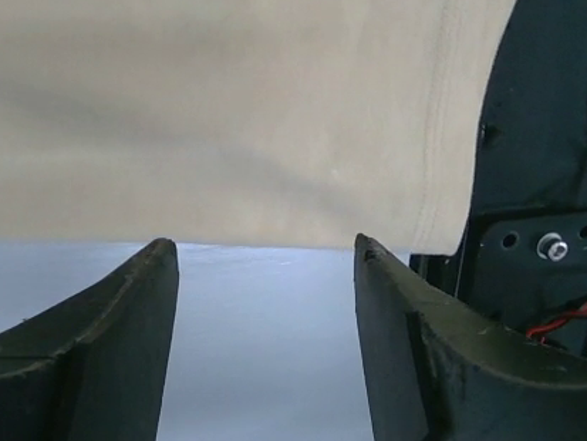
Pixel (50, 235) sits 7.8 inches from the camera.
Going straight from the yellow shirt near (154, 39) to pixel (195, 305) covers 4.2 inches.
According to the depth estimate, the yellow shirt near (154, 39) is 7.2 inches from the camera.
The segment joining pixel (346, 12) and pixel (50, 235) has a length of 5.3 inches.
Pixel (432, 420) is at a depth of 3.2 inches.
